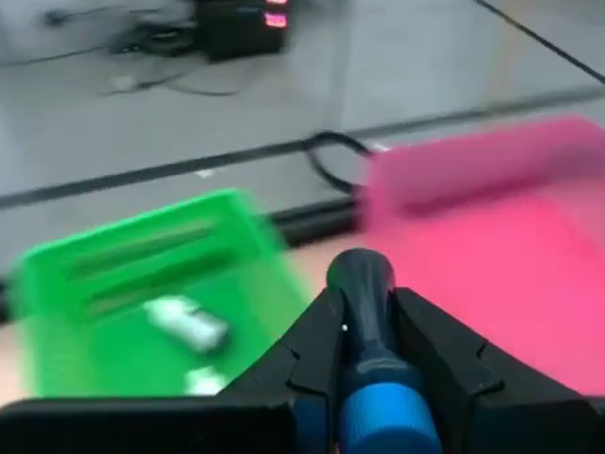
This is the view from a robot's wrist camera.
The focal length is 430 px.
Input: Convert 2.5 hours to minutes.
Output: 150 minutes
Input: What distance is there between the surface at (397, 322) and the surface at (413, 22)? Tell me briefly.
Output: roughly 9.8 feet
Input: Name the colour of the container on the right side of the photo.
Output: Bright pink
Input: Distance of the surface at (493, 82) from the lens? Tell me briefly.
Output: 7.2 feet from the camera.
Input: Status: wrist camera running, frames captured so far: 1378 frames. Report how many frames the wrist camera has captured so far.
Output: The wrist camera has captured 1378 frames so far.
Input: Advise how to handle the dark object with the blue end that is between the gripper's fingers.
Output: Keep a steady, moderate grip around its body so it neither slips nor gets crushed.
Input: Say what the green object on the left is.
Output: It is an open plastic bin with a couple of small items inside.
